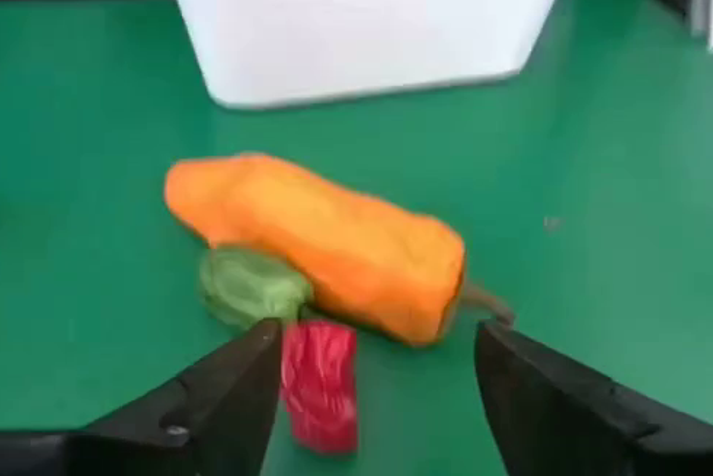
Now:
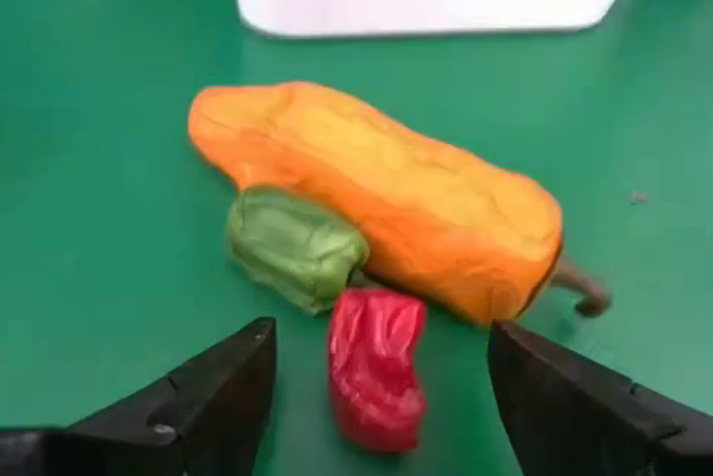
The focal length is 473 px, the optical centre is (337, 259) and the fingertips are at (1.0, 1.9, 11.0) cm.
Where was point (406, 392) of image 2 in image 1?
[343, 404]
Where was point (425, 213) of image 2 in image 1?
[354, 257]
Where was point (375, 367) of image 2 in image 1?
[316, 385]
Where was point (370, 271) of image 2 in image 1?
[316, 307]
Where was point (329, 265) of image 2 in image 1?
[280, 306]
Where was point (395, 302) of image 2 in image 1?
[331, 331]
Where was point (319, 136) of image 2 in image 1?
[268, 200]
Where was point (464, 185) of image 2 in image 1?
[383, 232]
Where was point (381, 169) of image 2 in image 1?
[318, 224]
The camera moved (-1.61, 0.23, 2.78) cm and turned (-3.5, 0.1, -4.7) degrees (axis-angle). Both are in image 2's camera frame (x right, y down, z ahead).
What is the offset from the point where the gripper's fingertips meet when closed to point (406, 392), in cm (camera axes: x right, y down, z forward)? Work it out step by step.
Same point in image 1: (343, 404)
Lens distortion: small
Corrected for the turn = (343, 404) rotated by (3.5, -0.1, 4.7) degrees = (332, 373)
Parallax in x = 332 - 406 = -74 px
Pixels from centre = 332 - 337 = -5 px
Depth = (focal length × move right - pixels from centre × move ahead) / parallax = (473 × (-1.61) - (-5) × 2.78) / (-74) = (-761.53 - (-13.9)) / (-74) = -747.63 / (-74) = 10.1 cm
Right of the camera = (x - centre x) × depth / focal length = (406 - 337) × 10.1 / 473 = 1.5 cm
Down from the camera = (y - centre y) × depth / focal length = (392 - 259) × 10.1 / 473 = 2.8 cm
From the fingertips = (right, down, depth) - fingertips = (1.5, 2.8, 10.1) - (1.0, 1.9, 11.0) = (0.5, 0.9, -0.9) cm
Between the fingers? yes
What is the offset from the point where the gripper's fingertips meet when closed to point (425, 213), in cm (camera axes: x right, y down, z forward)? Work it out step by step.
Same point in image 1: (354, 257)
Lens distortion: small
Corrected for the turn = (354, 257) rotated by (3.5, -0.1, 4.7) degrees = (355, 229)
Parallax in x = 355 - 425 = -70 px
Pixels from centre = 355 - 337 = 18 px
Depth = (focal length × move right - pixels from centre × move ahead) / parallax = (473 × (-1.61) - 18 × 2.78) / (-70) = (-761.53 - 50.04) / (-70) = -811.57 / (-70) = 11.6 cm
Right of the camera = (x - centre x) × depth / focal length = (425 - 337) × 11.6 / 473 = 2.2 cm
Down from the camera = (y - centre y) × depth / focal length = (213 - 259) × 11.6 / 473 = -1.1 cm
From the fingertips = (right, down, depth) - fingertips = (2.2, -1.1, 11.6) - (1.0, 1.9, 11.0) = (1.2, -3.0, 0.6) cm
Between the fingers? no
